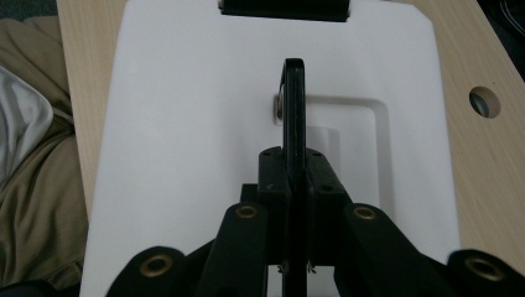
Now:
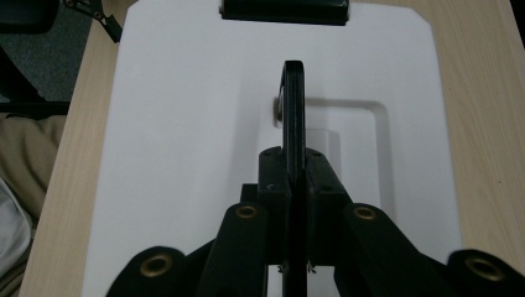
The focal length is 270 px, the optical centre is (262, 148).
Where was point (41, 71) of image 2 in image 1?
out of view
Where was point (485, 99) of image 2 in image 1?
out of view
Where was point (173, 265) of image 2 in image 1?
on the gripper
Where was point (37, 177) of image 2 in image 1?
[36, 64]
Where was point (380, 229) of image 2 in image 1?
on the gripper
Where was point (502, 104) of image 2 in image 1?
out of view
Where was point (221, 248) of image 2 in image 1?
on the gripper
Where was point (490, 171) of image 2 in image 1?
out of view
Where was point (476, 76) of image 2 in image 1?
out of view
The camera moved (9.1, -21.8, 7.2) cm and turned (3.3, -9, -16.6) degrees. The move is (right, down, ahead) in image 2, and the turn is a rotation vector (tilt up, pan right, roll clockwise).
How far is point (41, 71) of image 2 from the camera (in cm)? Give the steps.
Match in image 1: out of view, so can't triangulate
Depth by eye: about 102.6 cm
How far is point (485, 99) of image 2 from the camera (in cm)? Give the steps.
Match in image 1: out of view, so can't triangulate
Depth by eye: about 36.0 cm
